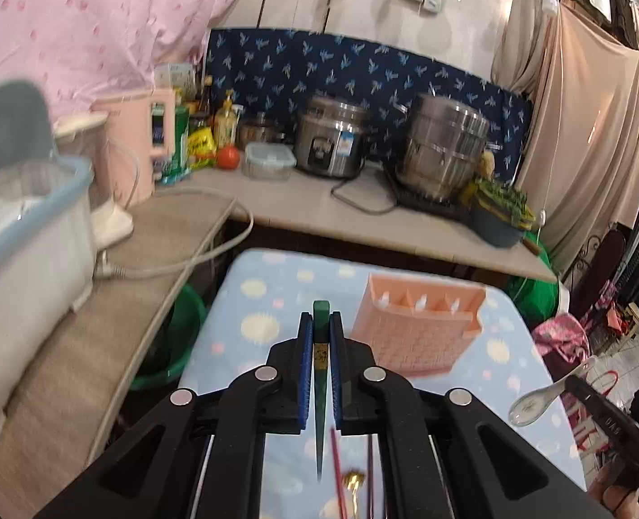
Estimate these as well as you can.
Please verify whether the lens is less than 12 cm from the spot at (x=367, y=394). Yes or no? yes
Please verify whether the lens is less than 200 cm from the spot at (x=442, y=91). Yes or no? yes
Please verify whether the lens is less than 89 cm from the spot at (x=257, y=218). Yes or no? yes
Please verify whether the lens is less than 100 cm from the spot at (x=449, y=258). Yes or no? yes
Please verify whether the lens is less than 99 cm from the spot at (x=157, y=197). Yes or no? yes
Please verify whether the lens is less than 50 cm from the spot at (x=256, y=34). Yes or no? no
